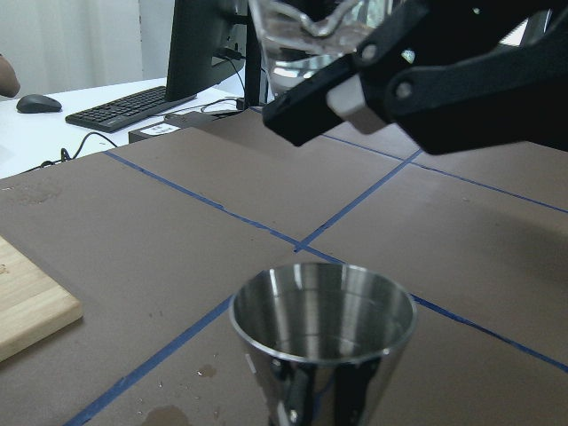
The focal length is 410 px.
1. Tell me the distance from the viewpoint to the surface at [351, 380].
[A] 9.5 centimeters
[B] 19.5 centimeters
A
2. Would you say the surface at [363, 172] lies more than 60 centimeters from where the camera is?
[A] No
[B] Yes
B
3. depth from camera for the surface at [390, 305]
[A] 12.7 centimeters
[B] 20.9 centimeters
A
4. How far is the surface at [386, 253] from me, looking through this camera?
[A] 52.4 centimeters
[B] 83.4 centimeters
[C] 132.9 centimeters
A
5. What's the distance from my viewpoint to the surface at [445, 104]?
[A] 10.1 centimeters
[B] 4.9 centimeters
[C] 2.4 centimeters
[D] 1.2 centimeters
A
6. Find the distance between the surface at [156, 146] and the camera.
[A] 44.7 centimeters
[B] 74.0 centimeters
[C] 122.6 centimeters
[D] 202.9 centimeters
B
